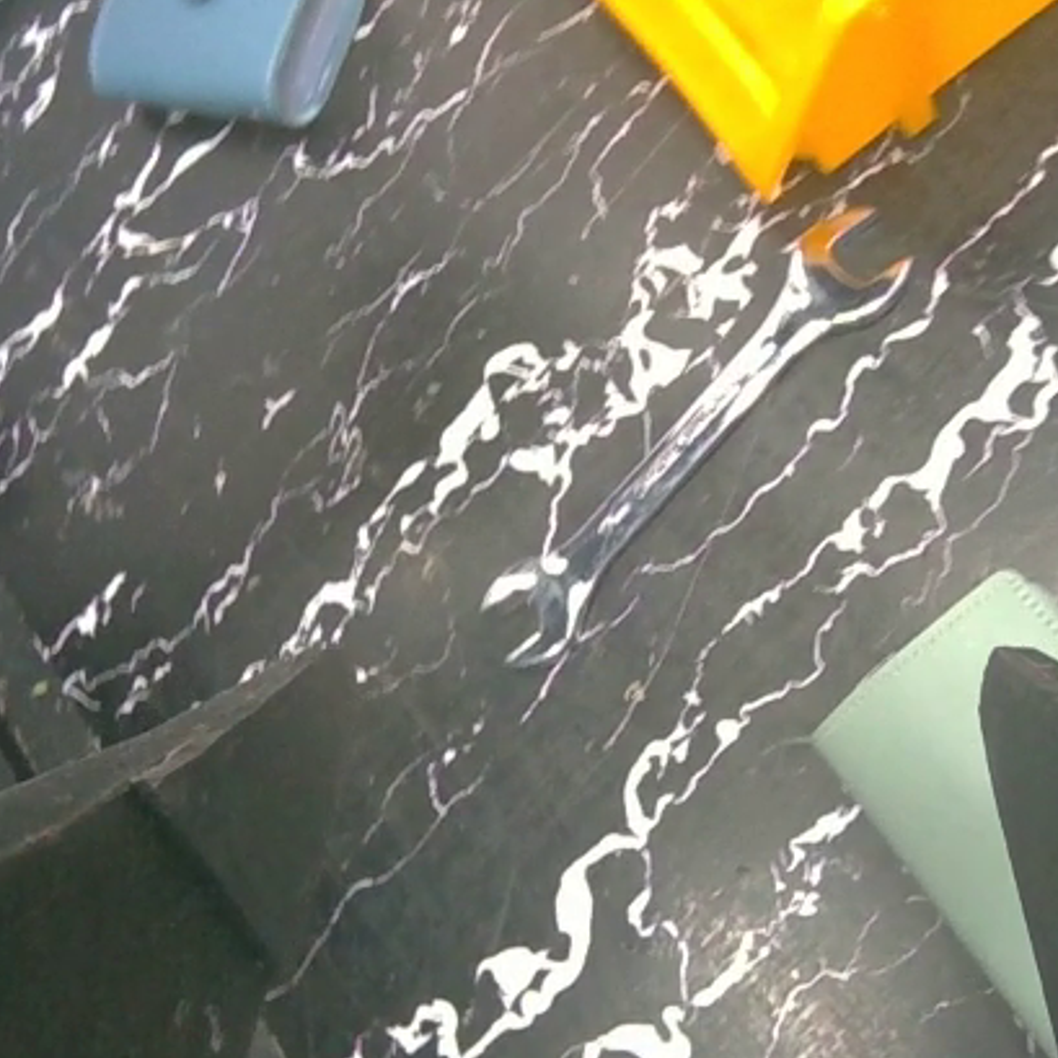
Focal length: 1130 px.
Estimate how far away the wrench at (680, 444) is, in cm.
36.5
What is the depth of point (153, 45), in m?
0.45
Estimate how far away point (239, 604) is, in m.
0.40
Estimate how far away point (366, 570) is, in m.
0.39
